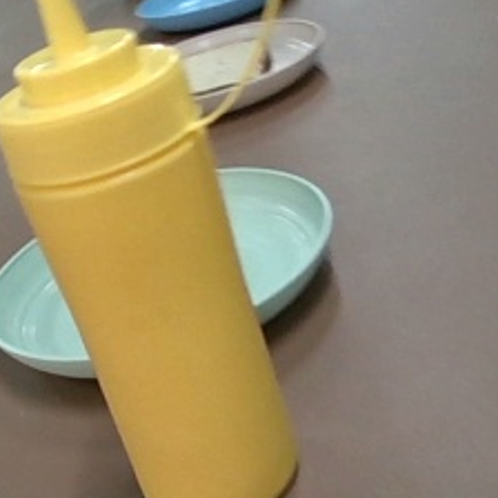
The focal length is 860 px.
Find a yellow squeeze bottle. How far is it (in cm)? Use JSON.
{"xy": [101, 136], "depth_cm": 24.4}
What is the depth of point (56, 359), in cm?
40.3
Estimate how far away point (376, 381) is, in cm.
36.6
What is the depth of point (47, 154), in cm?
24.4
